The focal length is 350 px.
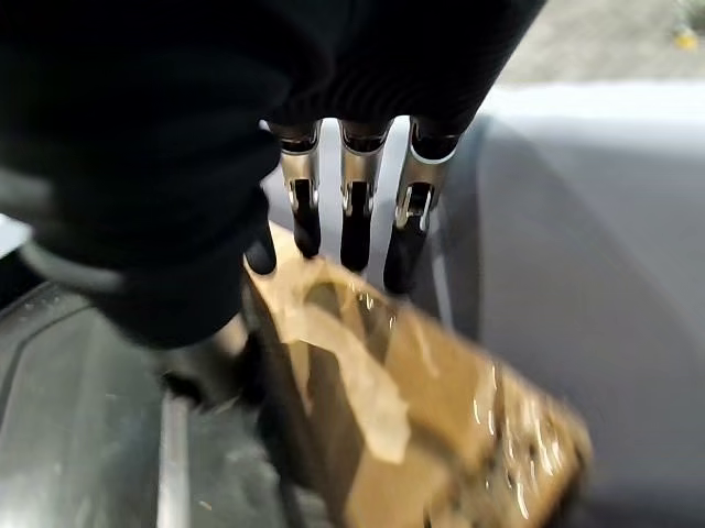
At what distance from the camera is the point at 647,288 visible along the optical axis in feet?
0.463

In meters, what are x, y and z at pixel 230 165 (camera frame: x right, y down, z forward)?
(-0.016, -0.018, 0.054)

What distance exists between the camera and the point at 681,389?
0.418ft

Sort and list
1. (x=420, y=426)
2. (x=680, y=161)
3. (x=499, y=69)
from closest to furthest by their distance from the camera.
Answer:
(x=499, y=69)
(x=420, y=426)
(x=680, y=161)

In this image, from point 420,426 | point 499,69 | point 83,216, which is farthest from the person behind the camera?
point 420,426

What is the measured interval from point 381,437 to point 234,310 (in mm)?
62

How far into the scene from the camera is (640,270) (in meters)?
0.144

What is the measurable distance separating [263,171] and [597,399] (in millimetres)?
155

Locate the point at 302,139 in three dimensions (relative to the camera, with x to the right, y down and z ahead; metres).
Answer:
(-0.010, -0.043, 0.107)

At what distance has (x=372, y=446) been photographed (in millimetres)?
109

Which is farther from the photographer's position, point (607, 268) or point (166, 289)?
point (607, 268)

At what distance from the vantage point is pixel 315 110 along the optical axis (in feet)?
0.249

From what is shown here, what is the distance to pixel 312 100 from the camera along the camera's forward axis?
7.1 cm

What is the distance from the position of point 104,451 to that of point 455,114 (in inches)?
6.68

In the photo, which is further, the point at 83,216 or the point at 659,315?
the point at 659,315

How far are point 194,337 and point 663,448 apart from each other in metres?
0.165

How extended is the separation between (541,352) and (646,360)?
3.5 centimetres

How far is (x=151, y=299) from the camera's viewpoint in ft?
0.223

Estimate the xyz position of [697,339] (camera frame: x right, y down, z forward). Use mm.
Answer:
(135, 22, 128)

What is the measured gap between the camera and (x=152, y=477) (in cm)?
12.9

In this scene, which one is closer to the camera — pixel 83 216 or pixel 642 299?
pixel 83 216

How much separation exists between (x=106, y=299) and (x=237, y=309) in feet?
0.099

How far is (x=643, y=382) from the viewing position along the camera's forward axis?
134 millimetres
